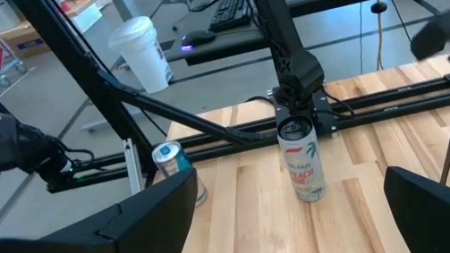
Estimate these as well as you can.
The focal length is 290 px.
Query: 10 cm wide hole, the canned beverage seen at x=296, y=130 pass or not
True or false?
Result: True.
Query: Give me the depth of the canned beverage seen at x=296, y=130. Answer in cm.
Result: Approx. 42.5 cm.
